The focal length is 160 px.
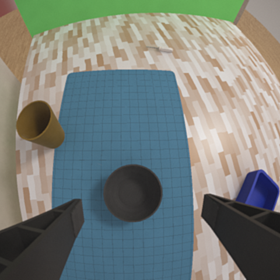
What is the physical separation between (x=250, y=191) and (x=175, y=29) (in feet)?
2.033

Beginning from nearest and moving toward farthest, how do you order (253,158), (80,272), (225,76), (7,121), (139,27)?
(80,272), (253,158), (225,76), (139,27), (7,121)

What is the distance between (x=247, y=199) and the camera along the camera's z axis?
0.957ft

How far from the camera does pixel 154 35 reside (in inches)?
19.42

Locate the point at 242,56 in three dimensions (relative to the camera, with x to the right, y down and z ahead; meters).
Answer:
(0.459, -0.361, 0.523)

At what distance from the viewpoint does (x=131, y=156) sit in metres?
0.346

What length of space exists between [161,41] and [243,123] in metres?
0.389

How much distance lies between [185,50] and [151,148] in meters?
0.382

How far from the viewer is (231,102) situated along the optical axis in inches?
16.73

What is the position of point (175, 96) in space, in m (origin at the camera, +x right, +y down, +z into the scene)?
(0.096, -0.116, 0.407)

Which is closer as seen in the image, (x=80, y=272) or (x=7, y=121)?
(x=80, y=272)

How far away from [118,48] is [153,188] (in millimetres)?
434

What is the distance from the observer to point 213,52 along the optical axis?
1.633ft

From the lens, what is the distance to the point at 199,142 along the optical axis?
372 millimetres

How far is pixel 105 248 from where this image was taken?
0.277 metres

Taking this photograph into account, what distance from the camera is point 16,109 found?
0.648 meters
